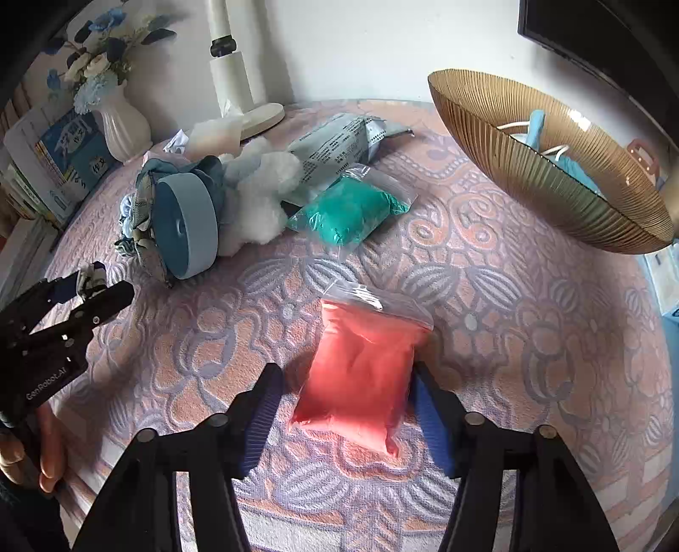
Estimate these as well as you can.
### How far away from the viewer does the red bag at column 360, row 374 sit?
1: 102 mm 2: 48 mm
1

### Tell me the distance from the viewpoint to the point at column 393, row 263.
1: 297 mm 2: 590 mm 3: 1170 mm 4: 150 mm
4

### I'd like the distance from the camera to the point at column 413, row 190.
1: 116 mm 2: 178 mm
2

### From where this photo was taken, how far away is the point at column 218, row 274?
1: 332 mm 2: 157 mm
2

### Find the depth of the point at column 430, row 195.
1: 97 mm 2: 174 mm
2

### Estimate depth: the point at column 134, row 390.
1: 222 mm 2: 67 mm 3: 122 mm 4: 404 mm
3

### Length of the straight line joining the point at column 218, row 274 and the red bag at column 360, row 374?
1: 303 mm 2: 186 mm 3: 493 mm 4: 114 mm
4

